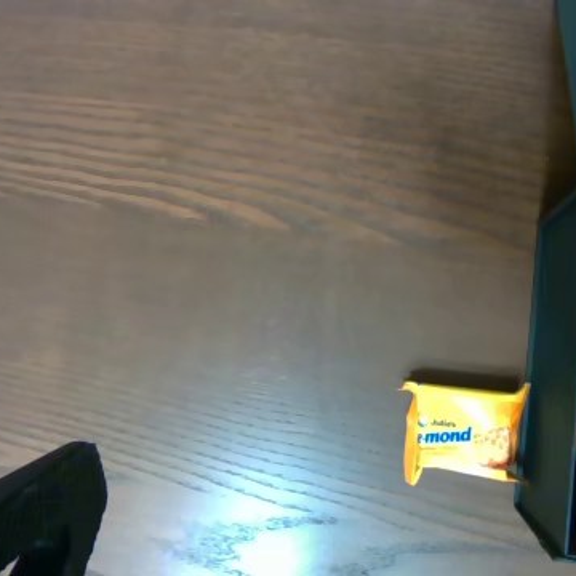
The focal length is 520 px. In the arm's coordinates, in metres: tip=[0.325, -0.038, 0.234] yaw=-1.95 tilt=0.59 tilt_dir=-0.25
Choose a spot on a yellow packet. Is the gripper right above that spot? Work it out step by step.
Yellow packet: pixel (464, 418)
Going straight down, the gripper lands at: (366, 391)
Gap right in the image ≈ 0.058 m
Gap up in the image ≈ -0.013 m
Image right, in the arm's axes = (cos(yaw), sin(yaw)) = (cos(-1.95), sin(-1.95)) = (-0.370, -0.929)
Image up, in the arm's axes = (-sin(yaw), cos(yaw)) = (0.929, -0.370)
Move = gap right × image right + gap up × image up = 0.058 × (-0.370, -0.929) + (-0.013) × (0.929, -0.370) = (-0.034, -0.049) m
Goal = tip + move = (0.325, -0.038) + (-0.034, -0.049) = (0.291, -0.087) m
Distance to move = √((-0.034)² + (-0.049)²) = 0.060 m
Lined up (within 0.02 m)? 0.060 ≥ 0.02, so no
